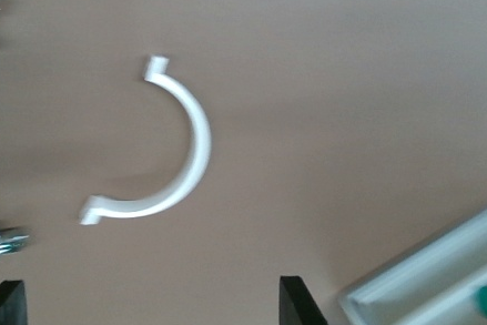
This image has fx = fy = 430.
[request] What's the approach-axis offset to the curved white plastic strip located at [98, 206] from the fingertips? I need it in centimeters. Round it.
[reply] 30 centimeters
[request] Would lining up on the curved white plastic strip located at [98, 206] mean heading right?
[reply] nope
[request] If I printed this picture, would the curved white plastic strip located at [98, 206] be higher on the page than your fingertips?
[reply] yep
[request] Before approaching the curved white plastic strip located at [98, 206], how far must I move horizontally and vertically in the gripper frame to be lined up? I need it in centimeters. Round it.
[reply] 8 centimeters to the left and 5 centimeters down
